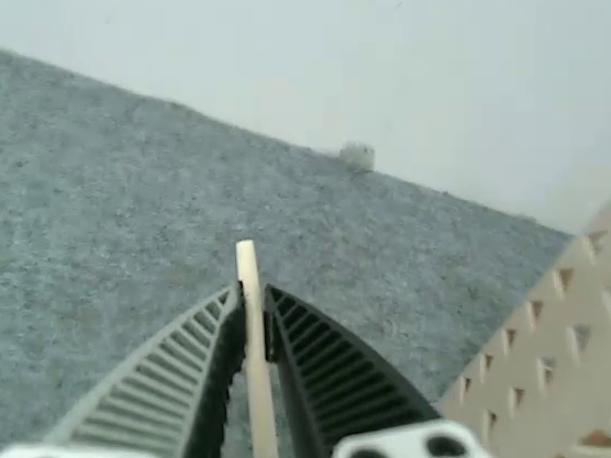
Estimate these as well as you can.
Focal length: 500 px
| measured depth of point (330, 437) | 8.1 cm |
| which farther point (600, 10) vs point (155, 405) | point (600, 10) |
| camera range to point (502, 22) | 34.8 cm |
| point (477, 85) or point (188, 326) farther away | point (477, 85) |
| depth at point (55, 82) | 34.8 cm |
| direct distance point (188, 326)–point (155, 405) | 2.3 cm |
